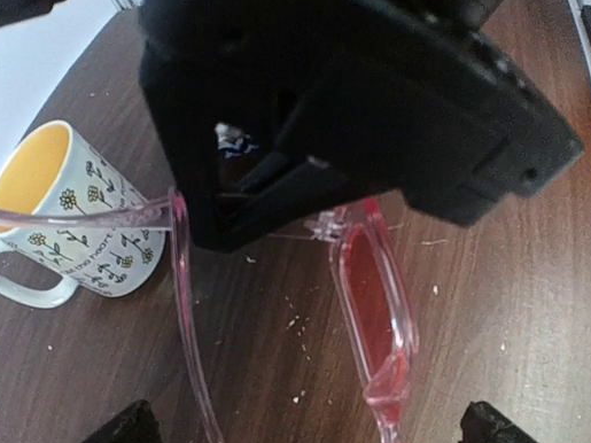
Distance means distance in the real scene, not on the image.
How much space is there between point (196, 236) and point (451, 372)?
6.47 inches

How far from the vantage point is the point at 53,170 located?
0.823 ft

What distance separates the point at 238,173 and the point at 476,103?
0.265 m

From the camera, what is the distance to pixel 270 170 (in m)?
0.120

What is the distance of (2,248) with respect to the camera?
208 millimetres

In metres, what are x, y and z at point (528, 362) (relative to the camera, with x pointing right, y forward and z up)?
(0.135, 0.186, -0.081)

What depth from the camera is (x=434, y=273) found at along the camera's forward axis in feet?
0.749

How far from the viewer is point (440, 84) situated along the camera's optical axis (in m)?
0.040

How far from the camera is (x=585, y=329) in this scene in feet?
0.595

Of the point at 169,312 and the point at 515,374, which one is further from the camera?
the point at 169,312

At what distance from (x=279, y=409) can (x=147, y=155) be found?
26.4 centimetres

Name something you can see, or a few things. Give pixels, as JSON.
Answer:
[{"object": "sunglasses", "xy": [371, 286]}]

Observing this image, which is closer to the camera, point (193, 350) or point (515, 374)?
point (515, 374)

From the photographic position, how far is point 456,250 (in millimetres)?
231

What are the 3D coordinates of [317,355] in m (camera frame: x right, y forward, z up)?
(0.013, 0.226, -0.081)

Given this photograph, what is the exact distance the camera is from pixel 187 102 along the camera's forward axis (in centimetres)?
6.5

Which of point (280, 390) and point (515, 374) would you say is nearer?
point (515, 374)

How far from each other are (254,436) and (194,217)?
16.6 cm
